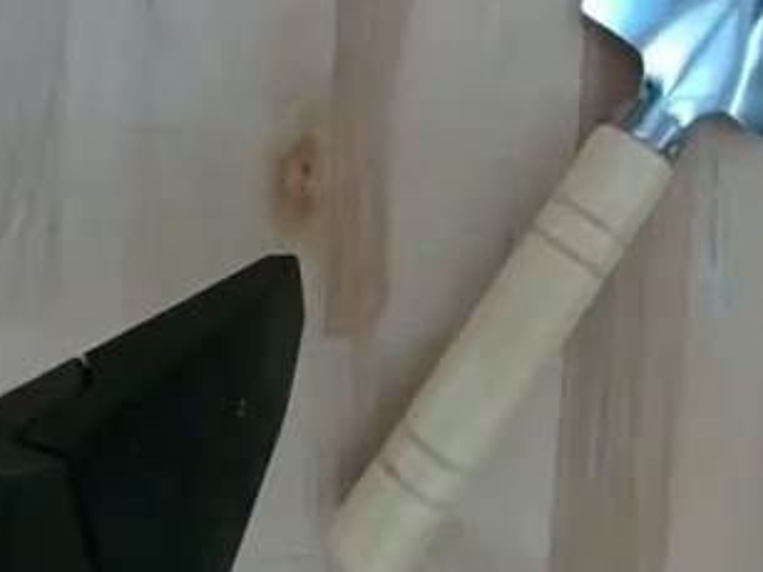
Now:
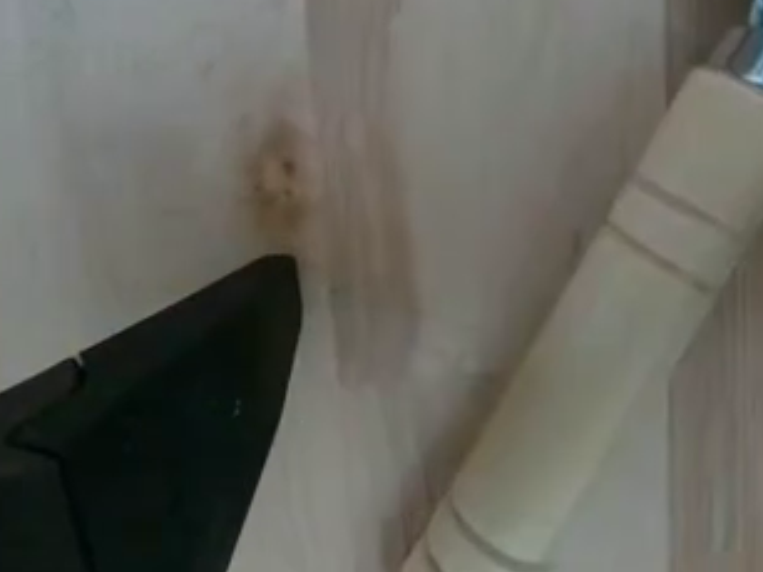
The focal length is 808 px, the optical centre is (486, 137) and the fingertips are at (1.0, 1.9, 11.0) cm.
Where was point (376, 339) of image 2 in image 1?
[355, 304]
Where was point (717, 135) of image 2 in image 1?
[611, 170]
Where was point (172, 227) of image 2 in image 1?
[213, 204]
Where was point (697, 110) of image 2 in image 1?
[599, 152]
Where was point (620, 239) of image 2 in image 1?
[541, 237]
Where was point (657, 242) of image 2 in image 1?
[568, 240]
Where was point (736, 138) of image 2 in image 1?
[624, 172]
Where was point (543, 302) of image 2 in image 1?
[481, 281]
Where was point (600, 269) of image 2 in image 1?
[525, 258]
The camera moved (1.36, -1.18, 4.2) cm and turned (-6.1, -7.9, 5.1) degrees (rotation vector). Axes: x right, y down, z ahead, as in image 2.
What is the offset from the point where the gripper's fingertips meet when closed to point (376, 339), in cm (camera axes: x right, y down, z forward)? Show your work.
In image 1: (355, 304)
Lens distortion: small
Corrected for the turn = (355, 304) rotated by (6.1, 7.9, -5.1) degrees = (480, 220)
Shift in y = 220 - 339 = -119 px
Pixels from centre = 220 - 137 = 83 px
Depth = (focal length × move down - pixels from centre × move ahead) / shift = (808 × (-1.18) - 83 × 4.2) / (-119) = (-953.44 - 348.6) / (-119) = -1302.04 / (-119) = 10.9 cm
Right of the camera = (x - centre x) × depth / focal length = (376 - 486) × 10.9 / 808 = -1.5 cm
Down from the camera = (y - centre y) × depth / focal length = (339 - 137) × 10.9 / 808 = 2.7 cm
From the fingertips = (right, down, depth) - fingertips = (-1.5, 2.7, 10.9) - (1.0, 1.9, 11.0) = (-2.5, 0.8, -0.1) cm
Is that point where the fingertips would close? maybe
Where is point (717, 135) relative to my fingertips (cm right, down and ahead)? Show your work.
In image 1: (611, 170)
Lens distortion: small
Corrected for the turn = (611, 170) rotated by (6.1, 7.9, -5.1) degrees = (727, 67)
Shift in y = 67 - 135 = -68 px
Pixels from centre = 67 - 137 = -70 px
Depth = (focal length × move down - pixels from centre × move ahead) / shift = (808 × (-1.18) - (-70) × 4.2) / (-68) = (-953.44 - (-294)) / (-68) = -659.44 / (-68) = 9.7 cm
Right of the camera = (x - centre x) × depth / focal length = (717 - 486) × 9.7 / 808 = 2.8 cm
Down from the camera = (y - centre y) × depth / focal length = (135 - 137) × 9.7 / 808 = 0.0 cm
From the fingertips = (right, down, depth) - fingertips = (2.8, 0.0, 9.7) - (1.0, 1.9, 11.0) = (1.8, -1.9, -1.3) cm
Is that point where the fingertips would close? no
